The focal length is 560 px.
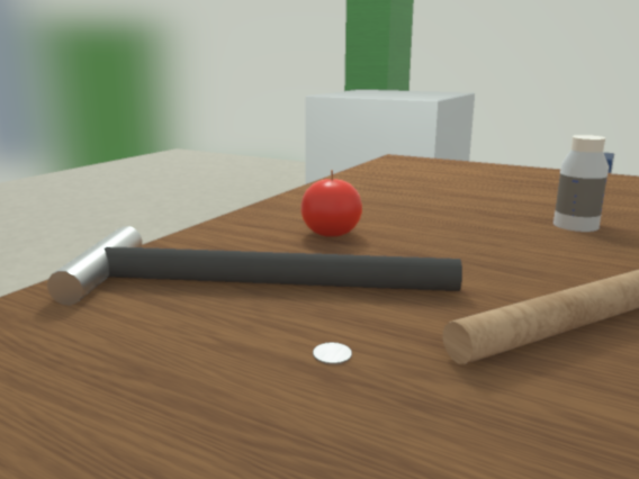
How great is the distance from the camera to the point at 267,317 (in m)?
0.383

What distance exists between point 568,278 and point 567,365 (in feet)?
0.483

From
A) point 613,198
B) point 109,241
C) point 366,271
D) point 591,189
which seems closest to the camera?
point 366,271

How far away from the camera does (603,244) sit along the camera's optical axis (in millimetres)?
538

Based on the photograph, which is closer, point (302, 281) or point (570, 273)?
point (302, 281)

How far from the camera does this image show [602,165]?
56.0 centimetres

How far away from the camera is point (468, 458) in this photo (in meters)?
0.251

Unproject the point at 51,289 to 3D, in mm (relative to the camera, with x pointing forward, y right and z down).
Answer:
(396, -193, 36)

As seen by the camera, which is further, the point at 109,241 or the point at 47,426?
the point at 109,241

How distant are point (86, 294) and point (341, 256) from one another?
0.191 metres

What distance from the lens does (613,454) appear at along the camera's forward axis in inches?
10.02

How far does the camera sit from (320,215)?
52.7 cm

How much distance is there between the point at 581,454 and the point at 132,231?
382 millimetres

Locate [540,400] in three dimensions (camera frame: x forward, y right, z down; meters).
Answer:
(0.293, 0.114, 0.084)

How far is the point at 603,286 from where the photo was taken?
37.5 cm

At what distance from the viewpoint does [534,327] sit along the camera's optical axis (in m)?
0.336

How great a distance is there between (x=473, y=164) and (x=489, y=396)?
691 millimetres
